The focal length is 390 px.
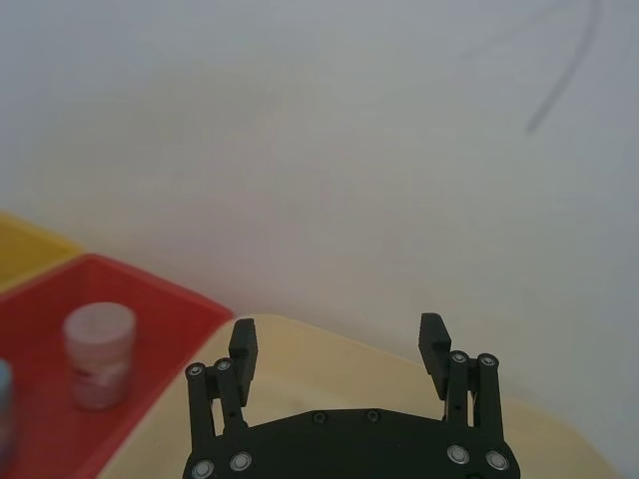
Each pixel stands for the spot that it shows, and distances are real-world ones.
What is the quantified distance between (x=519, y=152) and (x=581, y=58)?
7.7cm

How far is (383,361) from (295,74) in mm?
272

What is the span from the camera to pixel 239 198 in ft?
1.365

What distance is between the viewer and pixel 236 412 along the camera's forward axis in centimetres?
13.3

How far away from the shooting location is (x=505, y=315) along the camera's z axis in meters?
0.389

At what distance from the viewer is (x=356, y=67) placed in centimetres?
33.5

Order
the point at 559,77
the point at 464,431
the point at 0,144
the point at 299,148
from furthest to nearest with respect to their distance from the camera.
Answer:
1. the point at 0,144
2. the point at 299,148
3. the point at 559,77
4. the point at 464,431

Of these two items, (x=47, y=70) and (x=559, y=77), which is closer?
(x=559, y=77)

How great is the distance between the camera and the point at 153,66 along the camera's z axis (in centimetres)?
38.4

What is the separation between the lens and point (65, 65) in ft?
1.330

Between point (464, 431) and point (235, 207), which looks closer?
point (464, 431)

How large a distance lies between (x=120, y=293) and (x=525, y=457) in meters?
0.416

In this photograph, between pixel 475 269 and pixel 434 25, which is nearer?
pixel 434 25

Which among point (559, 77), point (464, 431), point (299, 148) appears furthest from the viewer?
point (299, 148)

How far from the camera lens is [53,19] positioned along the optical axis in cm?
38.7

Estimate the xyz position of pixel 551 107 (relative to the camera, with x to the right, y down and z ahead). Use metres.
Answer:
(0.181, -0.104, 0.305)

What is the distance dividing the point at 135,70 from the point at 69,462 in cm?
35.5

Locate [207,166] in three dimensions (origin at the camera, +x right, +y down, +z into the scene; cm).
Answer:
(-12.0, -7.7, 41.0)

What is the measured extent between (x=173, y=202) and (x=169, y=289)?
0.104m

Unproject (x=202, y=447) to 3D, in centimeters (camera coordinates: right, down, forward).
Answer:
(-3.3, 5.7, 10.6)

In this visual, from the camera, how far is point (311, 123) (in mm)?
365

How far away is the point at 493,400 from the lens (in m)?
0.135

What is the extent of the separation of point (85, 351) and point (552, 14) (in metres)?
0.435
